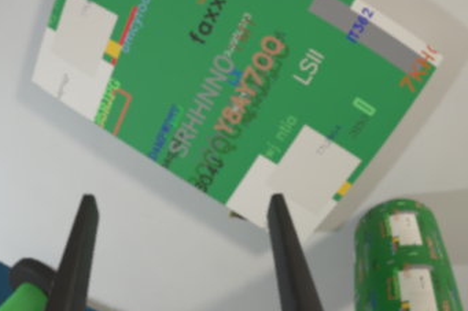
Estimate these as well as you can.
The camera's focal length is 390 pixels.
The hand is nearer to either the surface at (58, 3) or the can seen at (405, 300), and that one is the can seen at (405, 300).
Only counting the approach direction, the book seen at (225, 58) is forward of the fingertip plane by 11cm.
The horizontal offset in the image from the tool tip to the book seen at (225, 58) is 3cm to the right.
